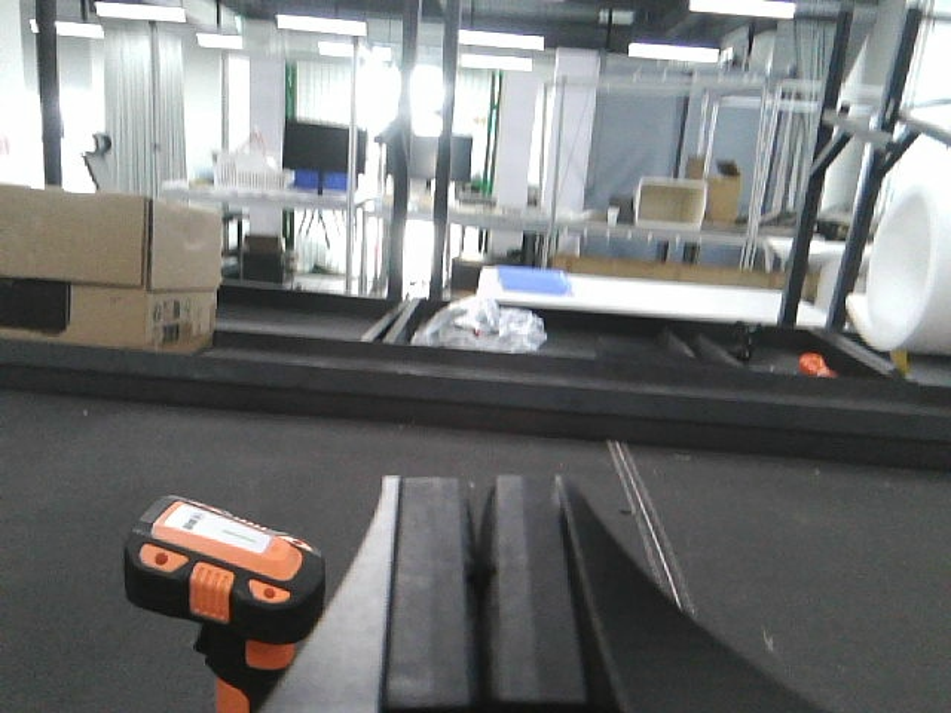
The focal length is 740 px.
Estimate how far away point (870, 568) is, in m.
0.74
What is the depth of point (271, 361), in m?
1.02
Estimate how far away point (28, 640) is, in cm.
55.7
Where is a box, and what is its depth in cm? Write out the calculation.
Pixel: (104, 268)
Edges: (101, 344), (113, 195)
Span in the image = sqrt((113 - 101)**2 + (344 - 195)**2) = 149 px
Real span ~ 21.3 cm
Distance = focal length * real span / span in the image = 740 * 21.3 / 149 = 105.8 cm
